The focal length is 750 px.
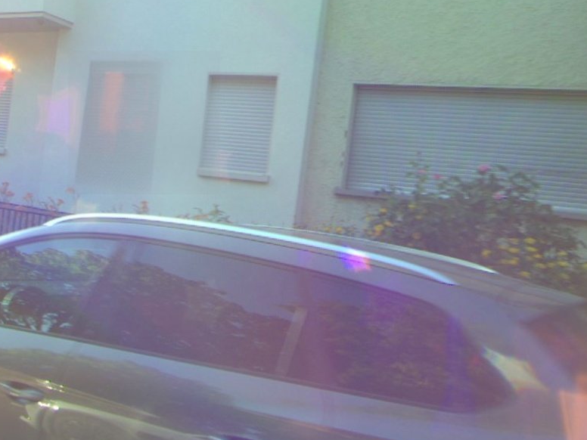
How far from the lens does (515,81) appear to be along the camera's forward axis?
8953 millimetres

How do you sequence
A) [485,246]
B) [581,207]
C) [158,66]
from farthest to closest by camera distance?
1. [158,66]
2. [581,207]
3. [485,246]

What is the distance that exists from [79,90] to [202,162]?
2.54 m

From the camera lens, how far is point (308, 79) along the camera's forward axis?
32.4 feet

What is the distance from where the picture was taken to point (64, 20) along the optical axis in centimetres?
1147

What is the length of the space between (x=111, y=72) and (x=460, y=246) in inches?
258

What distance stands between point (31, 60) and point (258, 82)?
4.42 meters

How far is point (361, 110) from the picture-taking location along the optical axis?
9874 mm

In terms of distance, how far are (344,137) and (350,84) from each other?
665 mm

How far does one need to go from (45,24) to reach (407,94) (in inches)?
232

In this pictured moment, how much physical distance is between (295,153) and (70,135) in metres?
3.96

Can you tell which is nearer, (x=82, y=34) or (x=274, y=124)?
(x=274, y=124)

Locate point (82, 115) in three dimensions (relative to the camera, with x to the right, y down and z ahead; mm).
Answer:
(-3347, -1596, 11455)

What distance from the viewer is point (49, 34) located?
474 inches

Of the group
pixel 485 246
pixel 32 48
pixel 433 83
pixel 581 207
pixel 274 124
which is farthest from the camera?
pixel 32 48

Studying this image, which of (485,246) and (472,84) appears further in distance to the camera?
(472,84)

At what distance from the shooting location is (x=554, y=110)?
8928 millimetres

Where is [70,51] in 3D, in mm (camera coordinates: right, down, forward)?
(-3595, -2607, 11651)

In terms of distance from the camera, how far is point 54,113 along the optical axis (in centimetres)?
1173

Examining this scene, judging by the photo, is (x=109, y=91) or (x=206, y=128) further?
(x=109, y=91)

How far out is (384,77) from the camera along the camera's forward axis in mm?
9598

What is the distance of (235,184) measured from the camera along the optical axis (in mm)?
10266

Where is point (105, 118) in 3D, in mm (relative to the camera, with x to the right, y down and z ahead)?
(-2967, -1538, 11441)
